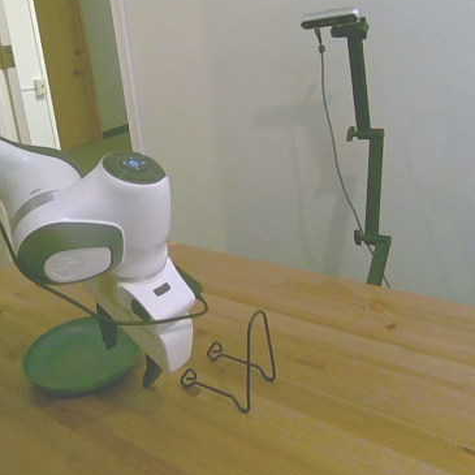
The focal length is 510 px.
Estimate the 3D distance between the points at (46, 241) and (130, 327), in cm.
21.0
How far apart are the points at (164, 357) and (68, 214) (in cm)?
22.2
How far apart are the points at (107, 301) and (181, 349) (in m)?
0.129
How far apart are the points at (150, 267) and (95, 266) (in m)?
0.077
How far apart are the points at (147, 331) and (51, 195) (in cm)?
21.4
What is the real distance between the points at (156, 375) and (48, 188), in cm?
31.8
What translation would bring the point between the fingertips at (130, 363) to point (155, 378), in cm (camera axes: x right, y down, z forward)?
3.7, 0.5, -3.9
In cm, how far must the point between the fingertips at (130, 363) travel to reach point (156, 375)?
5.7
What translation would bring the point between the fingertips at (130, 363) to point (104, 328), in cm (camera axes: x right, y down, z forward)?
-3.8, -5.1, 0.0
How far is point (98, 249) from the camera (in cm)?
52.7
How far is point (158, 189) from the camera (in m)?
0.542
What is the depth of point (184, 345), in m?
0.609
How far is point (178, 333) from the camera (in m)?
0.598
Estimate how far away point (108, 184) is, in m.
0.529
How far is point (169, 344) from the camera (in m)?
0.591
